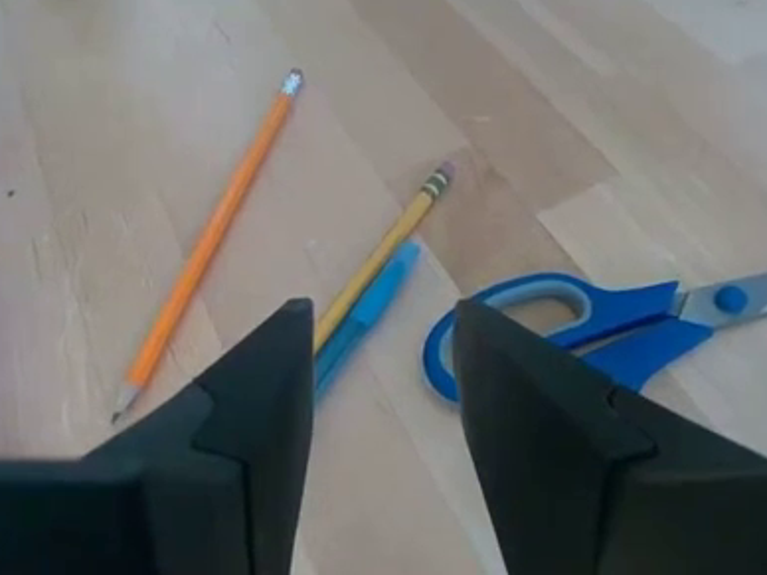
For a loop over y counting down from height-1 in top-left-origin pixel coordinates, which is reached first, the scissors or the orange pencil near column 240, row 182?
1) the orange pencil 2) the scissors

2) the scissors

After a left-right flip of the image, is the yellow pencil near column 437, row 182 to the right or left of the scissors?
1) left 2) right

2) right

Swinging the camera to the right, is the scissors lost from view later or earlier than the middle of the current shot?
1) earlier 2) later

2) later

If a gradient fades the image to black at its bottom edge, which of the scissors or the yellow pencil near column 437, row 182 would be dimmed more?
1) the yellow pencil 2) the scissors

2) the scissors

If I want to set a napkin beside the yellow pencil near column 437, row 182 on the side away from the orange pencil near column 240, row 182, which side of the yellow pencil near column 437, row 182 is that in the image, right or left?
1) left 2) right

2) right

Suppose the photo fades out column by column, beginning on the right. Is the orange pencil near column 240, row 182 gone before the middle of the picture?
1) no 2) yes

1) no

